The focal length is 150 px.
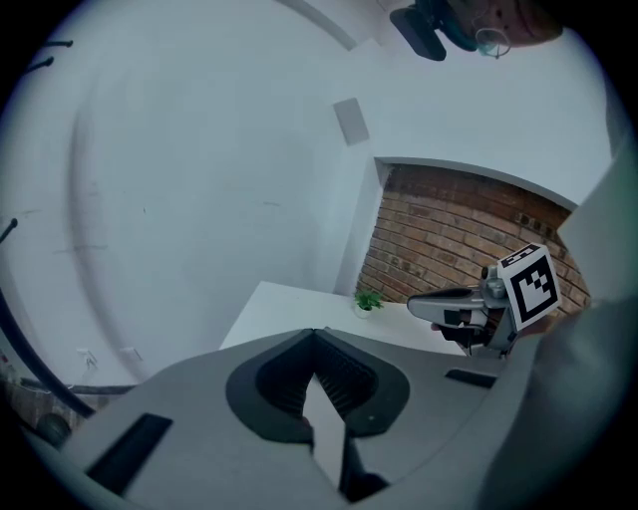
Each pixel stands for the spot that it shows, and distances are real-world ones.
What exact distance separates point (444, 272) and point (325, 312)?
596 millimetres

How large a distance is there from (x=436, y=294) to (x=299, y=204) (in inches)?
25.13

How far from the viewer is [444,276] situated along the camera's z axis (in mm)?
595

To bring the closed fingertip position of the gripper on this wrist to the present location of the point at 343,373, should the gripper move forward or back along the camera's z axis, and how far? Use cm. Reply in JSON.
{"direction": "back", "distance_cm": 4.0}

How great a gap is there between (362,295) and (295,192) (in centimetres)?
51.6

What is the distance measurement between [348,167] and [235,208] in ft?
1.951

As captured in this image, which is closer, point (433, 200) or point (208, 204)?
point (208, 204)

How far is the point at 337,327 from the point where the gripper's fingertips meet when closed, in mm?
382

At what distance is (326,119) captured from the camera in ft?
1.916

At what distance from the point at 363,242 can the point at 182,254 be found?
879 millimetres

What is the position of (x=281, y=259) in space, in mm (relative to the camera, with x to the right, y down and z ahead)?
(-181, 20, 731)

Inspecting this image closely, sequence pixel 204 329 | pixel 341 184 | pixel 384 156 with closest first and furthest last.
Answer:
pixel 204 329 < pixel 384 156 < pixel 341 184

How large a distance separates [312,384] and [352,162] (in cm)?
90.6

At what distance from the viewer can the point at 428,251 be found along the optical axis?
651mm

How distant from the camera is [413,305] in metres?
0.187

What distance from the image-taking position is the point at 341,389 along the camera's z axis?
0.071m

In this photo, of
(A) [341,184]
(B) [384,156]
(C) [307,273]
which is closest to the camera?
(B) [384,156]

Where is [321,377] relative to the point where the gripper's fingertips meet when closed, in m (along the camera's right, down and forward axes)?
(-0.006, 0.032, -0.021)

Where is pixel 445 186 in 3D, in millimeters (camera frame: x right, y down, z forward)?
(613, -332, 561)

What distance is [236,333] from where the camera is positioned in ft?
1.105

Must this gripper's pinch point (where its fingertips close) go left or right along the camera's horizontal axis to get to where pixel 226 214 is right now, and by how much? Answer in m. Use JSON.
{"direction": "left", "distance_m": 0.348}

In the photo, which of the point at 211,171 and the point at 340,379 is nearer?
the point at 340,379

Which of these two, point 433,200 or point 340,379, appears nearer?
point 340,379

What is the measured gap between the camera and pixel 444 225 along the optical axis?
58.7 centimetres

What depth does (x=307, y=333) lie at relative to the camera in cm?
9.8

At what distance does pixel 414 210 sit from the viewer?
0.689 meters

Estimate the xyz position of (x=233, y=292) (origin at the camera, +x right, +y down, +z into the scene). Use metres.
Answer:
(-0.383, 0.168, 0.621)
